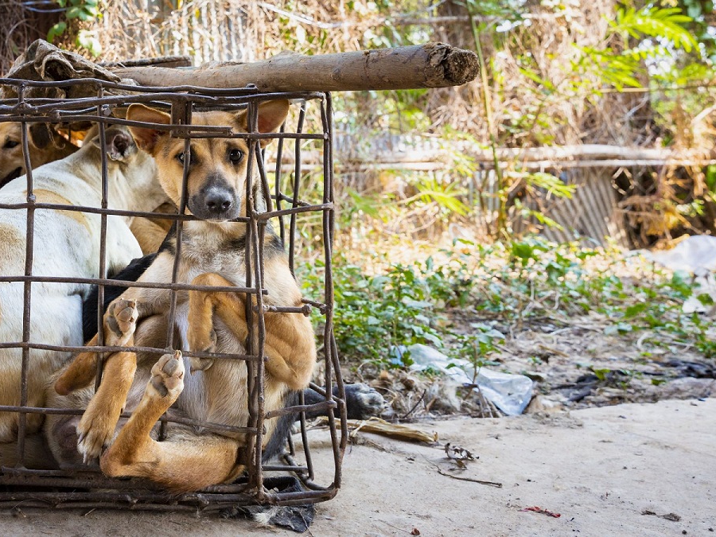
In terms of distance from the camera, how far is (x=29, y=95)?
3.76 meters

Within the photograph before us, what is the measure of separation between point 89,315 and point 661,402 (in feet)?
11.4

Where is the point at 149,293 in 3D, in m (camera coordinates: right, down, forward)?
(-0.81, 0.10, 3.07)

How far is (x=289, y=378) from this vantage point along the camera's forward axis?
3.00 m

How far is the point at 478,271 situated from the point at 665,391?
3.22m

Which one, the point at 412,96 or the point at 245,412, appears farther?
the point at 412,96

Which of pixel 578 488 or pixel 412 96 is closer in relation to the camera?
pixel 578 488

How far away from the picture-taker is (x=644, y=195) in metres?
11.6

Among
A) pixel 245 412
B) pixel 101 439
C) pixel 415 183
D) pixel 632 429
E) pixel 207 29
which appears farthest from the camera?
pixel 415 183

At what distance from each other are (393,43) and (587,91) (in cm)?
257

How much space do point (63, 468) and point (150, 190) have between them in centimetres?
209

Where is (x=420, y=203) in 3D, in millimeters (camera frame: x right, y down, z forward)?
(742, -778, 9576)

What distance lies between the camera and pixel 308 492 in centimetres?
296

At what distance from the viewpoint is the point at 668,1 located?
11.7 meters

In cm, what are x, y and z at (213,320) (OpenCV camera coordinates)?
(-55, 20, 300)

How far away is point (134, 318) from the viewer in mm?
2636

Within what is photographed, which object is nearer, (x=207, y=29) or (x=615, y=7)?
(x=207, y=29)

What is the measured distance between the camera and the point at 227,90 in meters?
2.75

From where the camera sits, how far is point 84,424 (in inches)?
102

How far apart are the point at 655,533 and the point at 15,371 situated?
2434 mm

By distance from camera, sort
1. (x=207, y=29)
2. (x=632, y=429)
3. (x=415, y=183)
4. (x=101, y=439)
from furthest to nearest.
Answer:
(x=415, y=183), (x=207, y=29), (x=632, y=429), (x=101, y=439)

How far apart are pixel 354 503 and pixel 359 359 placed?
84.1 inches

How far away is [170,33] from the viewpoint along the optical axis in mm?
6758
